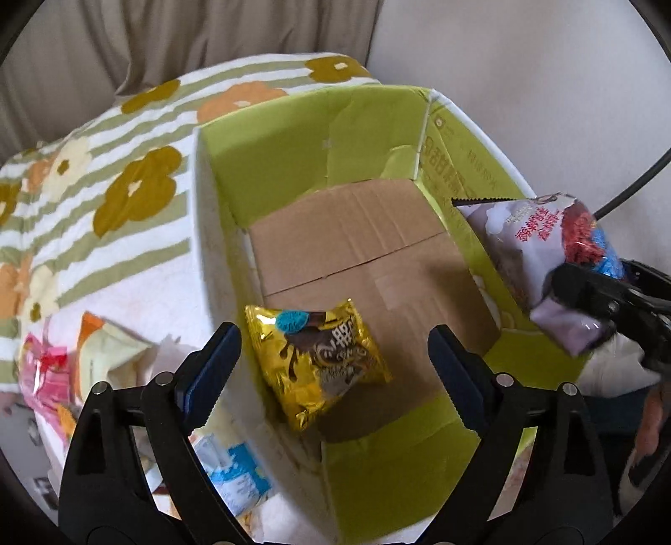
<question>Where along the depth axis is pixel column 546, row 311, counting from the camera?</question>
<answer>9.9 centimeters</answer>
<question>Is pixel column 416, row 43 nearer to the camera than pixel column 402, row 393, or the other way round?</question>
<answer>Pixel column 402, row 393</answer>
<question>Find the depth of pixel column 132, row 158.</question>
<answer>55.5 centimeters</answer>
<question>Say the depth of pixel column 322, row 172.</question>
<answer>28.5 centimeters</answer>
